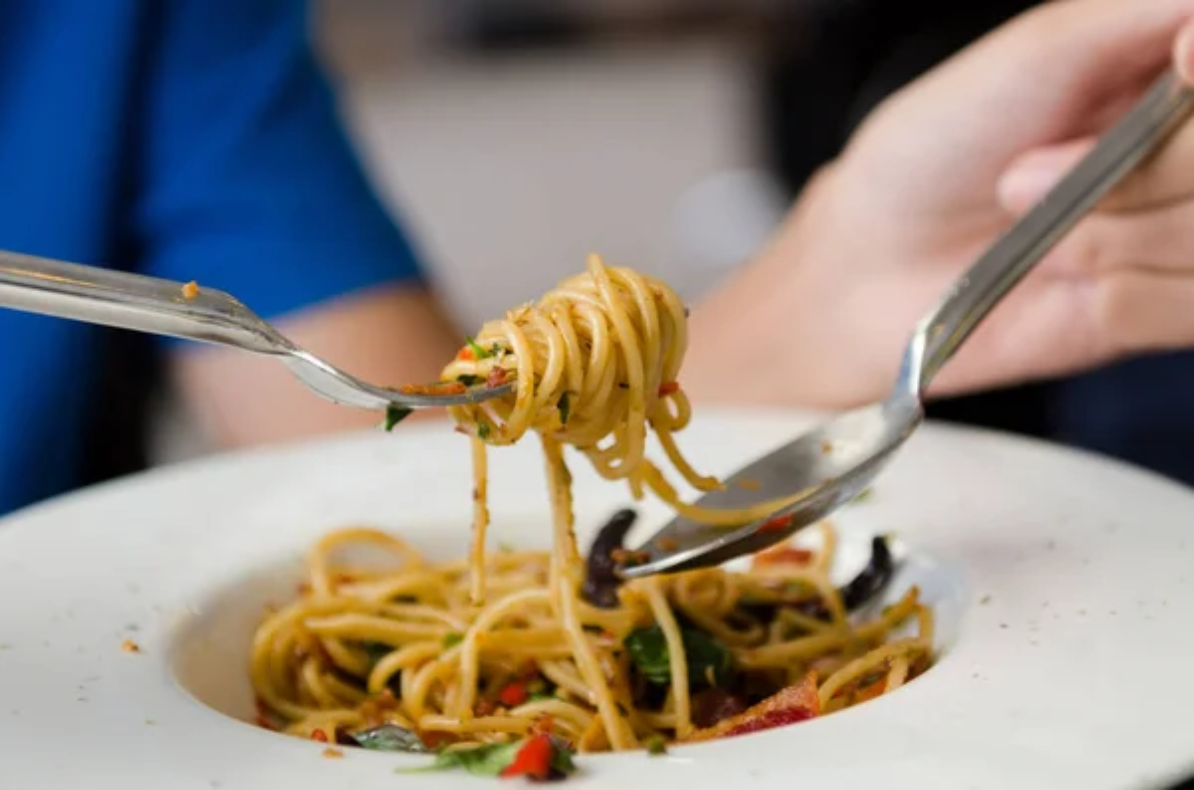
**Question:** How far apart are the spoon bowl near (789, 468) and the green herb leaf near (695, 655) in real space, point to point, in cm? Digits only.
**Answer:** 4.1

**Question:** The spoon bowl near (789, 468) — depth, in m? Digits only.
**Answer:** 0.421

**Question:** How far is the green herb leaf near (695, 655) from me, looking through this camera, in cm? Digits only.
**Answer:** 40.4

